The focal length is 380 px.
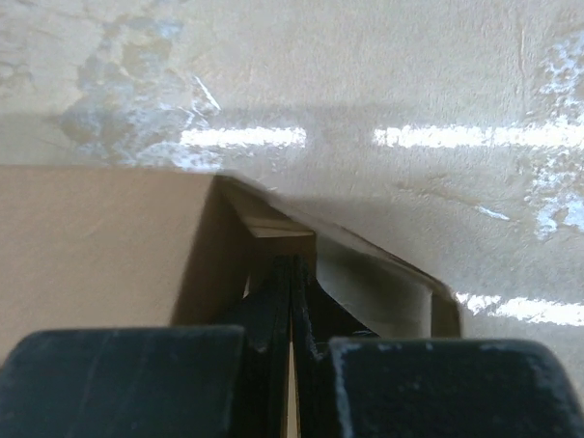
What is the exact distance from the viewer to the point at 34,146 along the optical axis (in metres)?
0.217

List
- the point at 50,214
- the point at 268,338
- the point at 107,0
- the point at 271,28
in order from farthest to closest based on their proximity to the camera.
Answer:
the point at 107,0, the point at 271,28, the point at 50,214, the point at 268,338

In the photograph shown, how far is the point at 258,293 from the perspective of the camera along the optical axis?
10.3 cm

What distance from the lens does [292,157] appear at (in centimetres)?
17.0

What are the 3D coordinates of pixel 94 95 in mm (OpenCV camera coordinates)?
(-105, -65, 200)

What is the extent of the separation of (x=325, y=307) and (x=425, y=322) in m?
0.085

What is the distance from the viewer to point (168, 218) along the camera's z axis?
0.332ft

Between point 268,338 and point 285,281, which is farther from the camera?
point 285,281

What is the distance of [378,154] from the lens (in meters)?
0.159

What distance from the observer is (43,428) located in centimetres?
2.9

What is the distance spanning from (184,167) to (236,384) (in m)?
0.165

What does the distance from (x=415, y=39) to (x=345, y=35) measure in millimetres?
29

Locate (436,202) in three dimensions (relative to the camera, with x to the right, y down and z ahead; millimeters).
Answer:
(59, -7, 153)

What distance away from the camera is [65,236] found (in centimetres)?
10.2

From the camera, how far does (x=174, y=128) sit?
18.7cm

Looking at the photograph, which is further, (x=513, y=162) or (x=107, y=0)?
(x=107, y=0)

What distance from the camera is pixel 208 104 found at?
0.180 m

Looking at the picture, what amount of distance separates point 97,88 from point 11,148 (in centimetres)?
7.3

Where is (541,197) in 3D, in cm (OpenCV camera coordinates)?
(9.4, -0.8, 14.2)

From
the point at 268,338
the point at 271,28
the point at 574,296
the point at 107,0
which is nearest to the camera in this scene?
the point at 268,338

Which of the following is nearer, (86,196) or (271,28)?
(86,196)

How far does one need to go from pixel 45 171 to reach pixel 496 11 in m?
0.167

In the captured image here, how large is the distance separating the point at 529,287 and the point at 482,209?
3.5 centimetres
